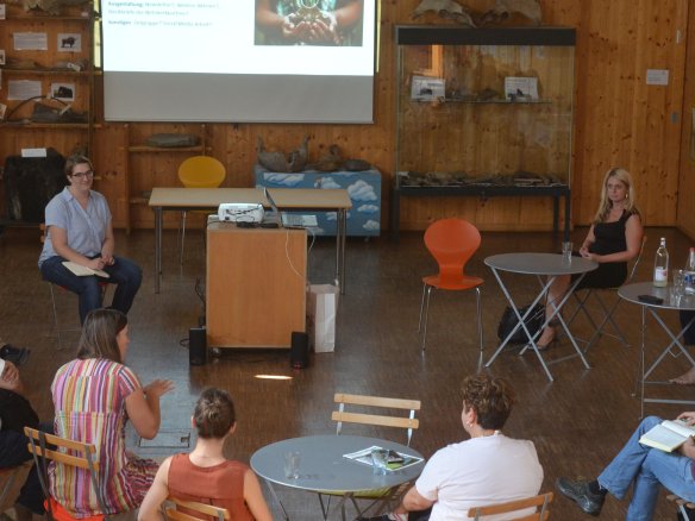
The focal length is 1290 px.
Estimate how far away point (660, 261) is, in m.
7.113
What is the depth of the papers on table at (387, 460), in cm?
453.9
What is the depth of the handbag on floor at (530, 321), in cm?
819.5
